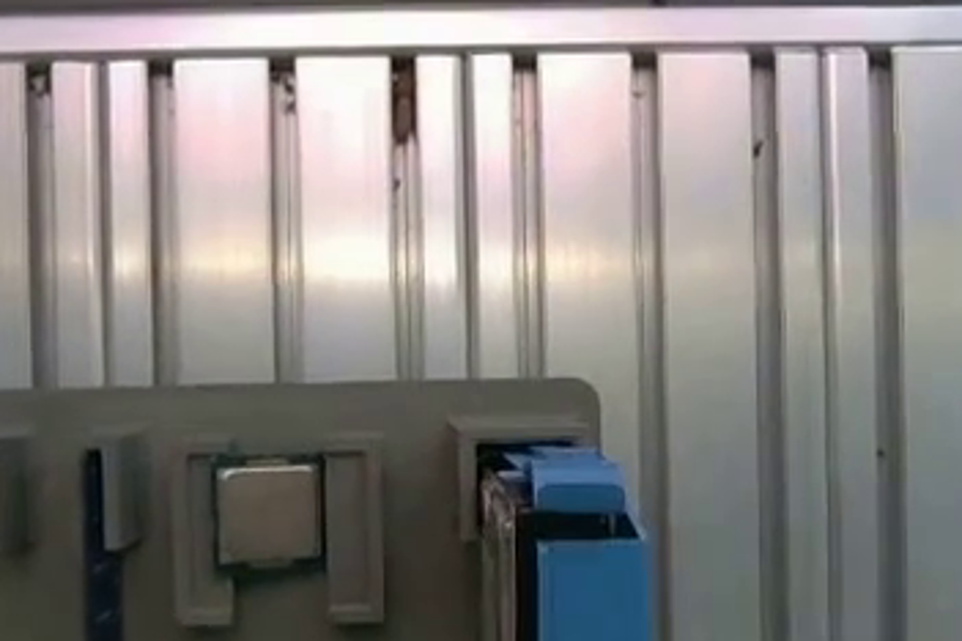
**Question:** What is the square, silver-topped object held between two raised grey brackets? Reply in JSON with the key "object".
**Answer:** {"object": "processor chip"}

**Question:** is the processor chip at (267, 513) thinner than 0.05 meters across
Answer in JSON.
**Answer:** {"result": true}

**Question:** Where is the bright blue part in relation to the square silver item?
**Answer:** To its right

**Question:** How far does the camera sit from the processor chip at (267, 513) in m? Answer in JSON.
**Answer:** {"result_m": 0.340}

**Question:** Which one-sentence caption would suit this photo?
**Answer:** A grey holder carrying a processor chip and a part with a blue end sits in front of a grooved metal surface.

